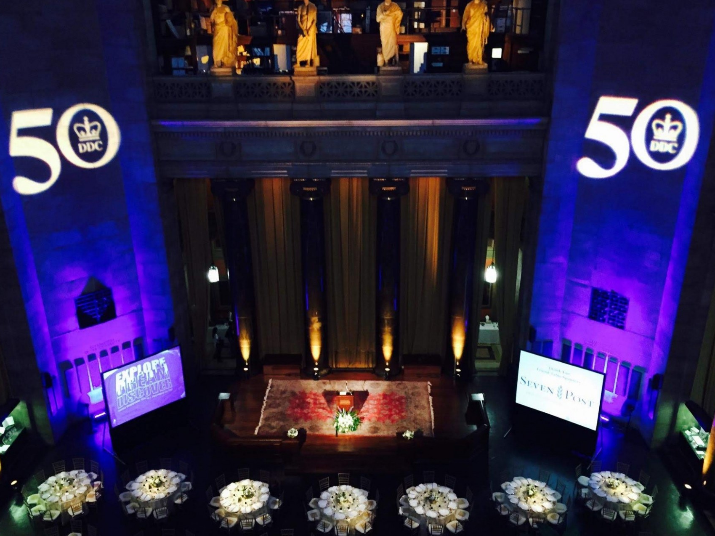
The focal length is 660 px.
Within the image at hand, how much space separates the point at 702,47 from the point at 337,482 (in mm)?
11911

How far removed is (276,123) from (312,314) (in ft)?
17.5

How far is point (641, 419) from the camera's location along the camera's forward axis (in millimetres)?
16091

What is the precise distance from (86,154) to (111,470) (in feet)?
24.2

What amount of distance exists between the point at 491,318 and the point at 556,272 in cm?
418

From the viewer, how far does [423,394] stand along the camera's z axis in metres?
17.8

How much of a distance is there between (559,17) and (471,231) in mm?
5447

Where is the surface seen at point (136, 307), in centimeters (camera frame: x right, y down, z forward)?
(-572, 103, 1695)

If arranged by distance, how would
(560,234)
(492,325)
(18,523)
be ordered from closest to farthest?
(18,523), (560,234), (492,325)

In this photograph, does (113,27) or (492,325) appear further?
(492,325)

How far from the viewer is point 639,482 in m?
14.2

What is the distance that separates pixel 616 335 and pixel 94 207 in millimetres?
12904

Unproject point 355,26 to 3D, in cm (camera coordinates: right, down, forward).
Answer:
(-5, -733, 1991)

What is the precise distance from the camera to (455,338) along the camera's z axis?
713 inches

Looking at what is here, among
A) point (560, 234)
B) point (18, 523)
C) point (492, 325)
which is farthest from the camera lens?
point (492, 325)

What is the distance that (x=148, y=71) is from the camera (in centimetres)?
1535

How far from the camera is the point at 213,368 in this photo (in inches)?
765

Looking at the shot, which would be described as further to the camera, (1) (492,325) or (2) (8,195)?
(1) (492,325)

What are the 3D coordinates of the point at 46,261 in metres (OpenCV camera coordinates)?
(-7.19, -0.14, 15.08)

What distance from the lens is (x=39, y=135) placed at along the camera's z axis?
14.4 metres

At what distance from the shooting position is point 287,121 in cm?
1540

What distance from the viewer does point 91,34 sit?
14.5 meters
